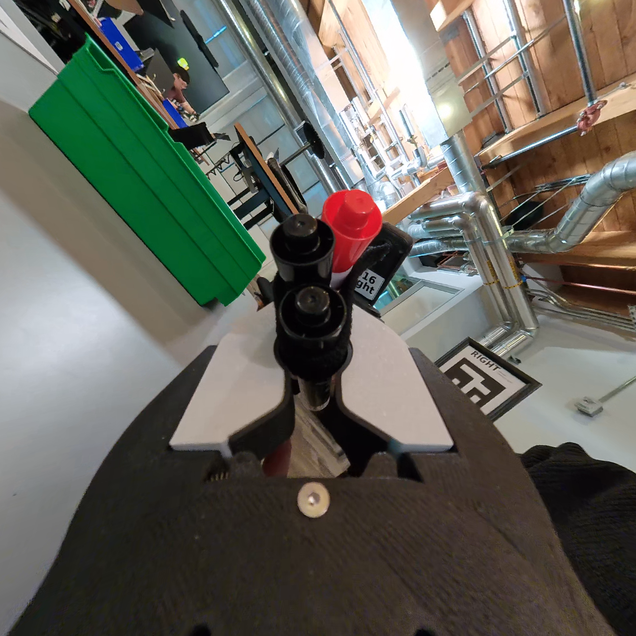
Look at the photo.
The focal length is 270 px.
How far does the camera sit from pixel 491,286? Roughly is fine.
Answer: 2.9 m
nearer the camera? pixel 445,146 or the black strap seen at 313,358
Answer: the black strap seen at 313,358
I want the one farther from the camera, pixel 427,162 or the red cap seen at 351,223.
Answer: pixel 427,162
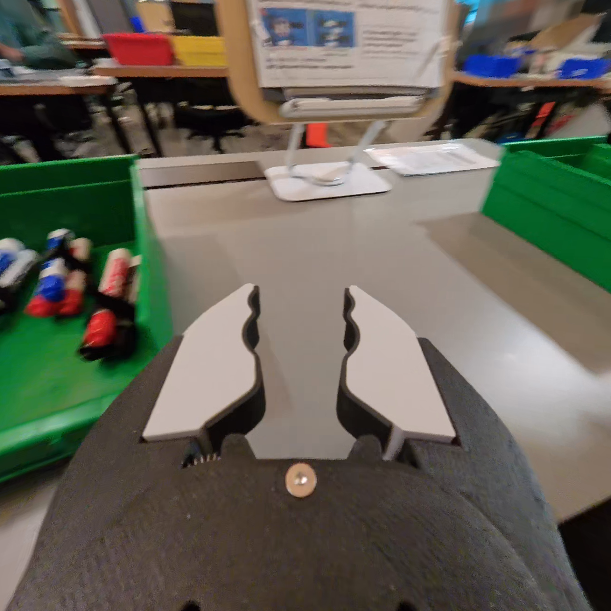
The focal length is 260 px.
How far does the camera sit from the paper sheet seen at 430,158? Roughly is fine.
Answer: 0.6 m
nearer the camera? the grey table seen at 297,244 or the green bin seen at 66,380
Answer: the green bin
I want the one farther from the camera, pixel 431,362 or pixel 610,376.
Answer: pixel 610,376
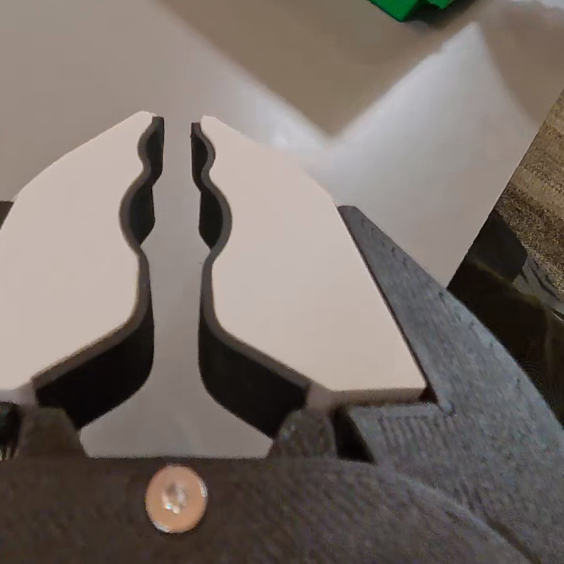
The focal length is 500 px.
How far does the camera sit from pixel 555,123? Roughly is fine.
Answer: 1.6 m
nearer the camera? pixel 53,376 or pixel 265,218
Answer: pixel 53,376
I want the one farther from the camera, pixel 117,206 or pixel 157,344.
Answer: pixel 157,344
